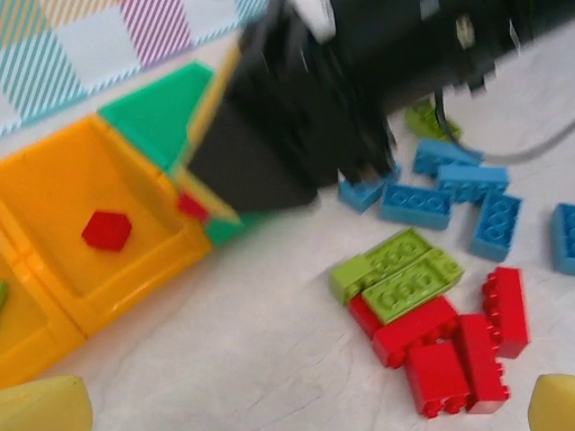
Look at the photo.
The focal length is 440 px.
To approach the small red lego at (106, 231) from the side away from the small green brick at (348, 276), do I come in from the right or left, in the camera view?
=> left
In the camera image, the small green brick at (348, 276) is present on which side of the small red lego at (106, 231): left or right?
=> right
